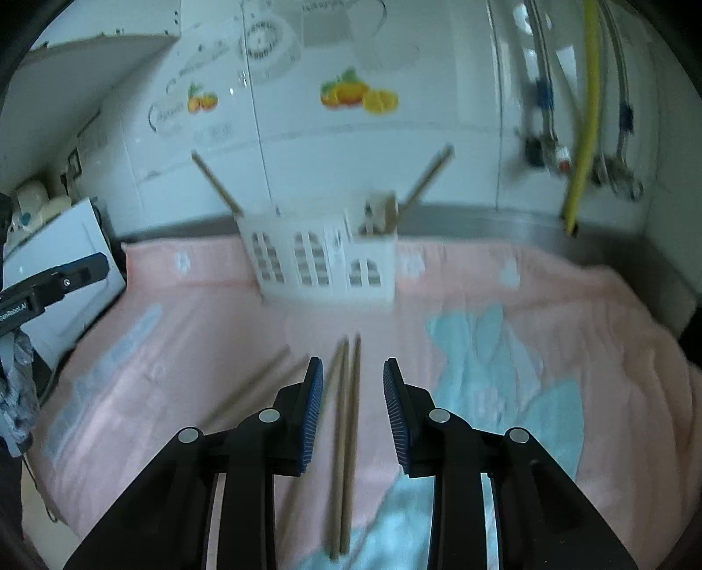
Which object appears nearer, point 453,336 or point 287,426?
point 287,426

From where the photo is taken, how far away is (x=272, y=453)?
6.2 centimetres

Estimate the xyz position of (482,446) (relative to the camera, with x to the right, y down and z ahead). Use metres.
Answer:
(0.041, 0.046, 0.068)

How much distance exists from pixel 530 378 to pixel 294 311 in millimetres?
313

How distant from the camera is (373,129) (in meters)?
0.298

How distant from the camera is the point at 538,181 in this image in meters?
0.283

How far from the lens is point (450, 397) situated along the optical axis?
0.242m

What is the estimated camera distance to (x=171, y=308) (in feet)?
1.335

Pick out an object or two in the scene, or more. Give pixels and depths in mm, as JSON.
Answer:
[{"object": "white plastic utensil holder", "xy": [325, 259], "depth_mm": 309}]

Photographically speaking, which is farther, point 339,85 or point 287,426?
point 339,85

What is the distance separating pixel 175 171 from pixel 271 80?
245mm

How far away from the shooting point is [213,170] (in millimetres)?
368

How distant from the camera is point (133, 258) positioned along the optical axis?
44.1 cm

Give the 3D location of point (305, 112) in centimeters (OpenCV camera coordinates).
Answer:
(-6.1, -24.8, 29.6)

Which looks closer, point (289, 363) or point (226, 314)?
point (289, 363)

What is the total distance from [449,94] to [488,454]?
14.13 inches

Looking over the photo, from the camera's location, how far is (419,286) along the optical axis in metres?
0.377

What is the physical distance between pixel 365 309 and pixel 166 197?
438 mm
